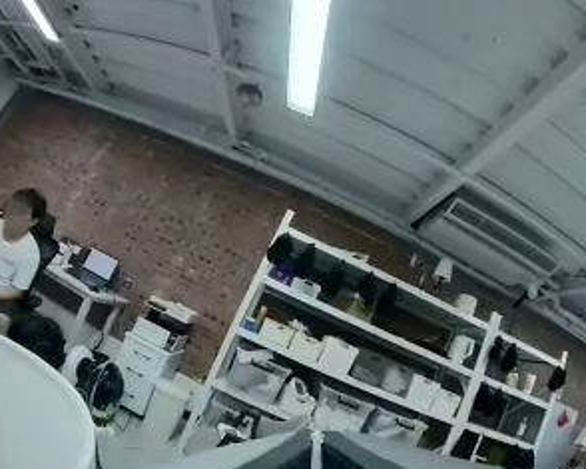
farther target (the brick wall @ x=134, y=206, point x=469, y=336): the brick wall @ x=134, y=206
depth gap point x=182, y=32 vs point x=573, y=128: 0.88 meters
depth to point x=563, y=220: 2.06 meters
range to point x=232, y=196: 3.11 meters
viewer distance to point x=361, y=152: 2.80 meters
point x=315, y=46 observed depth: 1.53 meters
